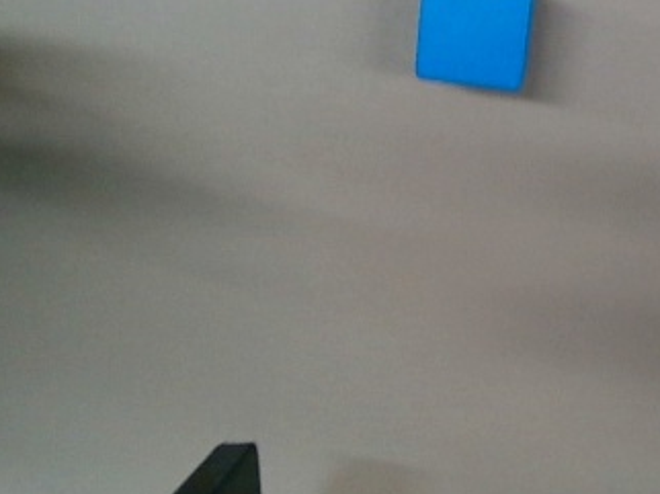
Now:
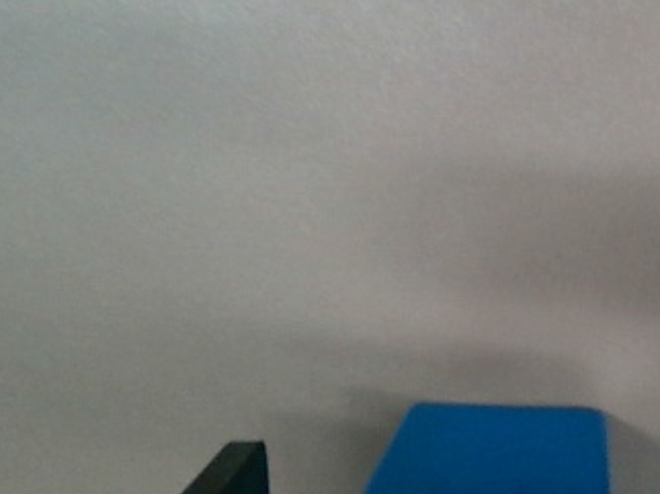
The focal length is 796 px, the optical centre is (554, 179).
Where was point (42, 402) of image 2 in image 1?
out of view
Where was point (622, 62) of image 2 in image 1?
out of view
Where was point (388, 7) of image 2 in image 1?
out of view
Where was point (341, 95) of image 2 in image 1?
out of view
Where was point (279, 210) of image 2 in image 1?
out of view
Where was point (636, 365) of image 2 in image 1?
out of view
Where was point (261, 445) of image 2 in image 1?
on the gripper
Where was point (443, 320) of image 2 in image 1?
out of view
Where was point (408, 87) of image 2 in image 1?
out of view
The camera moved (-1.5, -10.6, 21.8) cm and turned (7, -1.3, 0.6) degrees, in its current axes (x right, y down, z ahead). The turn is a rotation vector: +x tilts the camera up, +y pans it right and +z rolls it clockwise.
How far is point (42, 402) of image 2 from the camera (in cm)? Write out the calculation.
Match in image 1: out of view, so can't triangulate
Depth ~ 19.8 cm
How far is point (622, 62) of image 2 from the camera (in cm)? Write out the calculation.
Match in image 1: out of view, so can't triangulate
Depth ~ 18.4 cm
